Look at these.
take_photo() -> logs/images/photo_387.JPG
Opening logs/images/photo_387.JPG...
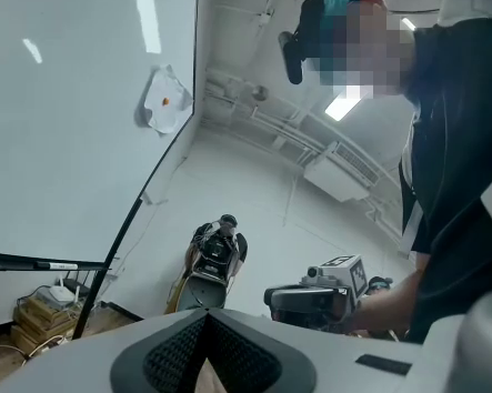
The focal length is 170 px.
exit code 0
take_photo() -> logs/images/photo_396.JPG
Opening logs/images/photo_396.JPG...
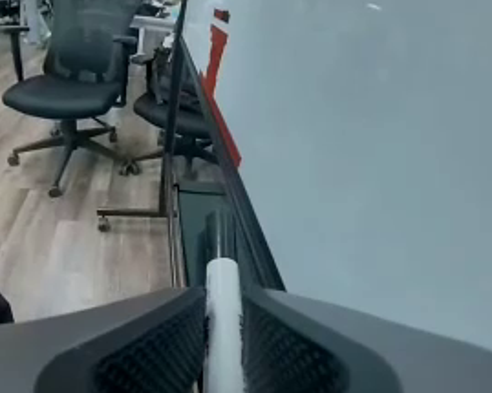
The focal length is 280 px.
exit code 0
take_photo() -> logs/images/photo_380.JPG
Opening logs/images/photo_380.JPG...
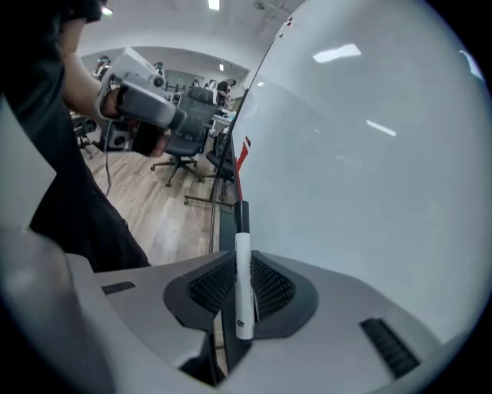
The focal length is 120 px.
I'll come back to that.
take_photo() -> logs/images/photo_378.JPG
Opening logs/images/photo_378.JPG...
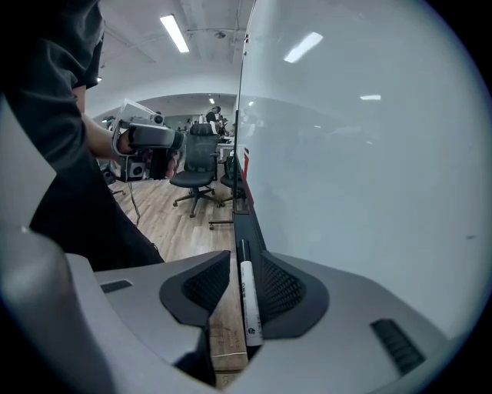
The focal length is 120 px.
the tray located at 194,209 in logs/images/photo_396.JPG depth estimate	0.20 m
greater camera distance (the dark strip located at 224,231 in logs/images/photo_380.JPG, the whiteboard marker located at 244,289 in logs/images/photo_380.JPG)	The dark strip
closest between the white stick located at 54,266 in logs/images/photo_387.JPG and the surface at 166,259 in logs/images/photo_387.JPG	The white stick located at 54,266 in logs/images/photo_387.JPG
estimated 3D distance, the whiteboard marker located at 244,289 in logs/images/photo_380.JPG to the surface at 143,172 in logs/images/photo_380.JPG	1.83 m
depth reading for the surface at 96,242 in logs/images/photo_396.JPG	1.10 m
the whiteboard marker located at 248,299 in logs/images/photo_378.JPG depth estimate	0.12 m
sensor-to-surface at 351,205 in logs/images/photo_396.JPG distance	0.11 m
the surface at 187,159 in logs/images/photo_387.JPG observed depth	2.41 m
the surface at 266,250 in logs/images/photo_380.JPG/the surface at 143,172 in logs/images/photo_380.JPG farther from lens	The surface at 143,172 in logs/images/photo_380.JPG
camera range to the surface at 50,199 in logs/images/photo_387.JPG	0.22 m
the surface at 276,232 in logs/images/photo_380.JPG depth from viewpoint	0.16 m
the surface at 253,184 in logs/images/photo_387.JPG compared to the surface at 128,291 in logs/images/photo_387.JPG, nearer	The surface at 128,291 in logs/images/photo_387.JPG
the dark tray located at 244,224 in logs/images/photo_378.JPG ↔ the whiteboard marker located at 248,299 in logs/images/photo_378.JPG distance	0.15 m
